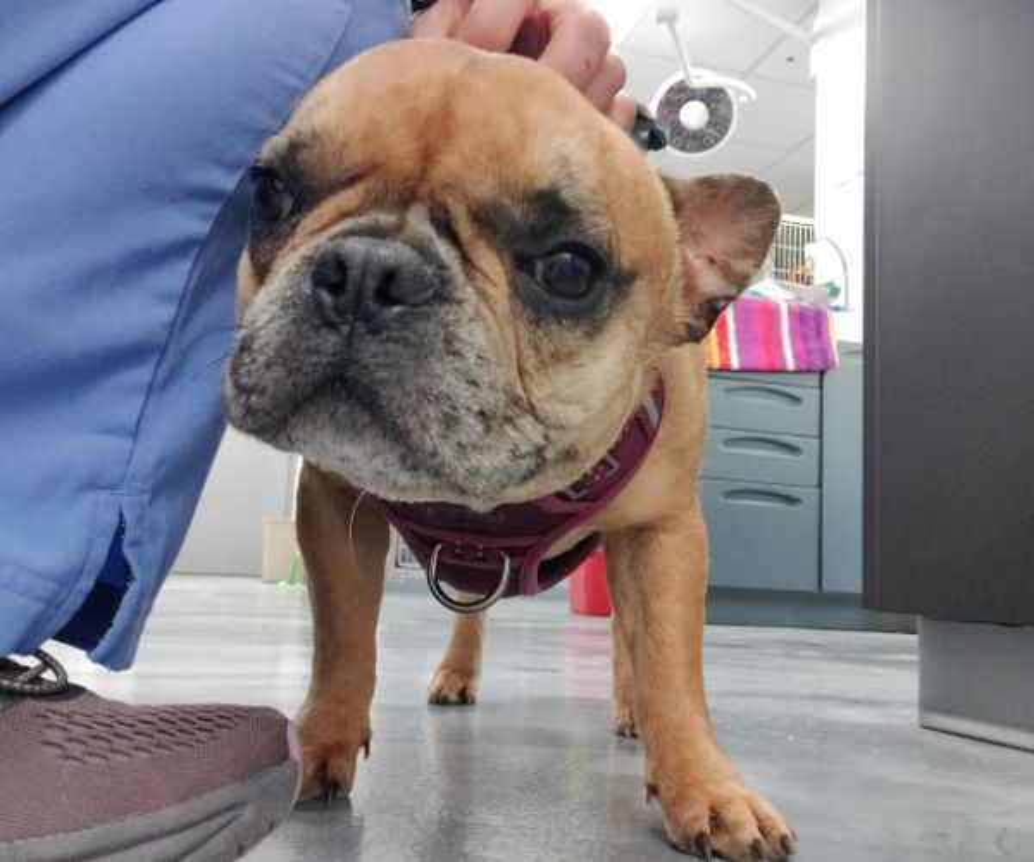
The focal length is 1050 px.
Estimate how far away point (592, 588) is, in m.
3.377
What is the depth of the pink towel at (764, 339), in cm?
317.8
